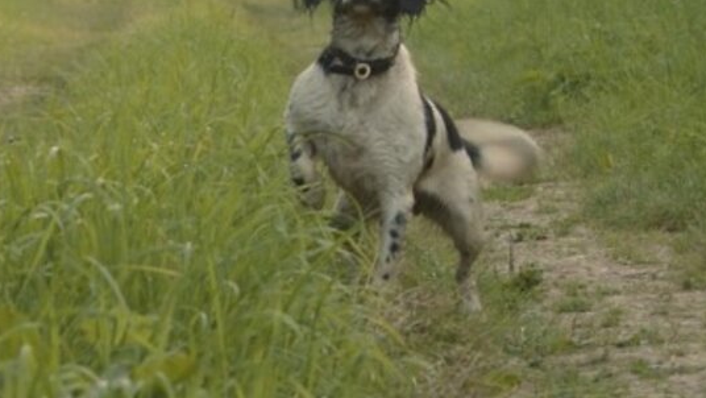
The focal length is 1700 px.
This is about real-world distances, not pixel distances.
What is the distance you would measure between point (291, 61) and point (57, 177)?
33.0ft

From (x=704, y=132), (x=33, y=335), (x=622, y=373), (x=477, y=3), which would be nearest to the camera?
(x=33, y=335)

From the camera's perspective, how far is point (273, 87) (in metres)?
9.68

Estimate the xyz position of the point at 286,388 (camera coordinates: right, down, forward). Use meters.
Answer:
(-0.14, 0.39, 3.52)

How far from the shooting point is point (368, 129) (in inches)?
233

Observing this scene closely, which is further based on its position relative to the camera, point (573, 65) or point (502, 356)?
point (573, 65)

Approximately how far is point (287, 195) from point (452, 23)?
34.5 feet

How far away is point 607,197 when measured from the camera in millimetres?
7917

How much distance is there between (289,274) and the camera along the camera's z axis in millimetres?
4217

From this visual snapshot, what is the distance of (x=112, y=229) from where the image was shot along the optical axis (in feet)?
13.3

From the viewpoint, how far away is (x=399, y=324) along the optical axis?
5221 millimetres

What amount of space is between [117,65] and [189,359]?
8.33 m

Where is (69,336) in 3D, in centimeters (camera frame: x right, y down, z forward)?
(-58, 28, 347)

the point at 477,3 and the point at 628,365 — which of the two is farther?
the point at 477,3

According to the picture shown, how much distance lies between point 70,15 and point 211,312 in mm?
23454

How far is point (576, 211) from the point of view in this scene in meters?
8.02

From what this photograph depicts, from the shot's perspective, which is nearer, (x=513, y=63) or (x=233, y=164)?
(x=233, y=164)

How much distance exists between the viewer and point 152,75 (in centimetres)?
933

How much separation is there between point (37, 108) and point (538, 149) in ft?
13.6

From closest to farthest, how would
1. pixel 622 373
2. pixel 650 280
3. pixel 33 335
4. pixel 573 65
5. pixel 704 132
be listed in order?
pixel 33 335 → pixel 622 373 → pixel 650 280 → pixel 704 132 → pixel 573 65

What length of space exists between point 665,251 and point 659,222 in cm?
54

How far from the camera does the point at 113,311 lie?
331 cm

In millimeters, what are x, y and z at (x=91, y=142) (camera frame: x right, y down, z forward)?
(-855, -183, 5594)
